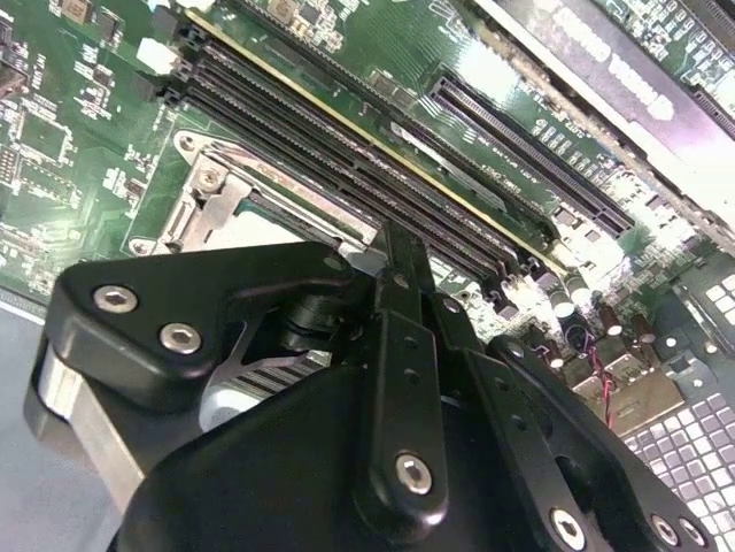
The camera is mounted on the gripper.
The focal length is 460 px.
the depth at point (554,61)?

7.8 cm

the depth at point (62,285)?

6.9 cm

the depth at point (581,423)?

9.7 cm

